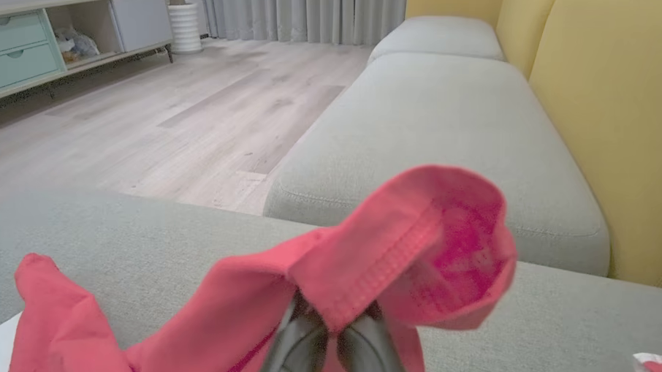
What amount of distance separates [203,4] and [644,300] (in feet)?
13.904

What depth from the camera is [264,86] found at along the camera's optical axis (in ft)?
7.831

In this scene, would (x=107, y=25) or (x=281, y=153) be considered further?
(x=107, y=25)

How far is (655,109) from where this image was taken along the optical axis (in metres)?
0.547

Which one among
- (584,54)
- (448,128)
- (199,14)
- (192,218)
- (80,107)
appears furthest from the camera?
(199,14)

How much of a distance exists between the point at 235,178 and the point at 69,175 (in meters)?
0.662

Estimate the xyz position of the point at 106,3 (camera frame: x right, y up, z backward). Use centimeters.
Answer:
(-140.3, 113.6, -238.0)

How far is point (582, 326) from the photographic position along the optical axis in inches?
12.29

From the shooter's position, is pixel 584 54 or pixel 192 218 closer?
pixel 192 218

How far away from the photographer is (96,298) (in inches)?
13.48

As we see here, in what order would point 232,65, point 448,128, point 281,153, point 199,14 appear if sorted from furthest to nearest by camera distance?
point 199,14, point 232,65, point 281,153, point 448,128

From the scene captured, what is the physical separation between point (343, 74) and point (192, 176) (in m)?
1.590

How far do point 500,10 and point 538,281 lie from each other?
2.453 m

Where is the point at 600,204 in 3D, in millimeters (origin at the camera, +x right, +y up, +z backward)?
(470, -31, -624)

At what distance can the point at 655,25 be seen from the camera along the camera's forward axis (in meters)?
0.607

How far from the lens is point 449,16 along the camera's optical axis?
8.521ft

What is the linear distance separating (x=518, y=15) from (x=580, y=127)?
112.8 centimetres

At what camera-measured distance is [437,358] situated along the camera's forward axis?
0.920ft

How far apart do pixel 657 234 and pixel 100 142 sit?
6.325ft

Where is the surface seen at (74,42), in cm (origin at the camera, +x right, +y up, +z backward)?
(-161.0, 89.9, -235.4)

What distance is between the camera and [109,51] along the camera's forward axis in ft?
8.293

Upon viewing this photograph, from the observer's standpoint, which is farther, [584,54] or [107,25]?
[107,25]

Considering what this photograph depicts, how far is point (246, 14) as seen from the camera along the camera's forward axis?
375.5 cm
